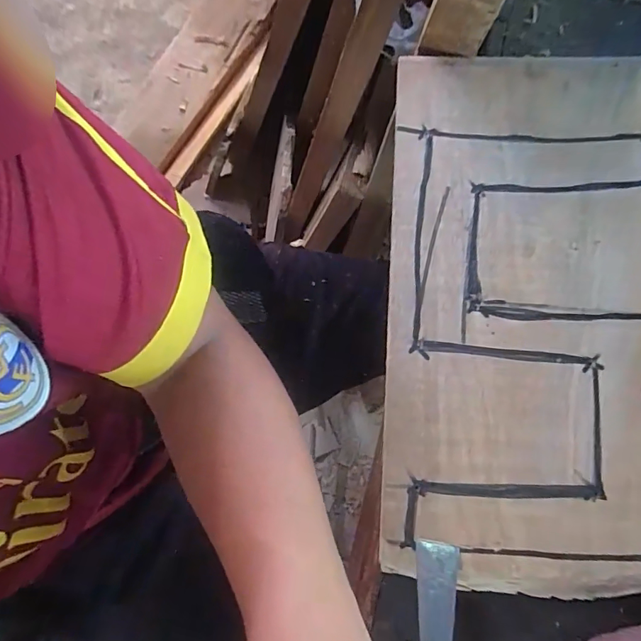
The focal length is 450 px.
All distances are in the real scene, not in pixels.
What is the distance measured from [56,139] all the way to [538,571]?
303 mm

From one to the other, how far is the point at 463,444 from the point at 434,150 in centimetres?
18.7

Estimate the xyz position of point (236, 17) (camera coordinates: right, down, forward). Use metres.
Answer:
(-0.204, -0.750, 1.230)

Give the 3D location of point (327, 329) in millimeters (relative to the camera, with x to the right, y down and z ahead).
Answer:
(10, 13, 491)

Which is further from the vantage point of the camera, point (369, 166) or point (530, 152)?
point (369, 166)

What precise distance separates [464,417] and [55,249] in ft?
0.715

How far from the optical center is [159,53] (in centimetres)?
117.4

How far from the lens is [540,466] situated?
244 mm

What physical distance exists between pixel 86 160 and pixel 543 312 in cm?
24.7

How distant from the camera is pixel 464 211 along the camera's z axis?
28.9cm

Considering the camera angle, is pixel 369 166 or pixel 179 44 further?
pixel 179 44

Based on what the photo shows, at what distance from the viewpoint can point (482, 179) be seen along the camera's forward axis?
0.293m

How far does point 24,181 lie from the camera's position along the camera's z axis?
171 mm

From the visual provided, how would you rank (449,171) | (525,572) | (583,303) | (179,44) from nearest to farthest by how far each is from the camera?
1. (525,572)
2. (583,303)
3. (449,171)
4. (179,44)

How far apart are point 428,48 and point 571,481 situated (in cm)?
29.3

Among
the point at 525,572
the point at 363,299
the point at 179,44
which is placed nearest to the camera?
the point at 525,572

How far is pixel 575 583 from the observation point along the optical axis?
0.743 ft

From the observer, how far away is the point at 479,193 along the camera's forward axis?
291 mm

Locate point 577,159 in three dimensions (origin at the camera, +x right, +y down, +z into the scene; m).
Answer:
(0.165, -0.100, 0.291)

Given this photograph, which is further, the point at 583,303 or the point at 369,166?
the point at 369,166

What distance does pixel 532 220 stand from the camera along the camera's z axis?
28.3cm

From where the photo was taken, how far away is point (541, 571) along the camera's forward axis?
0.753ft

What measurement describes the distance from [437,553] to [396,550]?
23 mm
